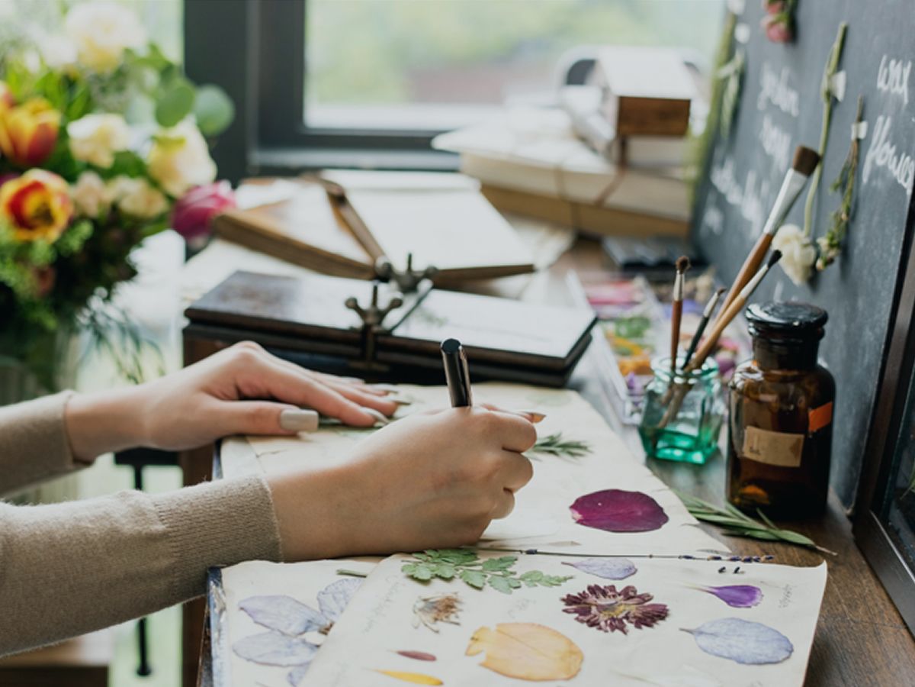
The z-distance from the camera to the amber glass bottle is 1.07 m.
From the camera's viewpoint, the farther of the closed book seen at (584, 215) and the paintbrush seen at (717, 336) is the closed book.
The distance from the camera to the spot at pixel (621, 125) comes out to 1.59 m.
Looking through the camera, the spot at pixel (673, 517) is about 1.05 m away.
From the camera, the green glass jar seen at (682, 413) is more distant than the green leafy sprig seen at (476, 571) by 0.19 m.
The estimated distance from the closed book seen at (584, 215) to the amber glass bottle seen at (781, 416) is 0.63 m.
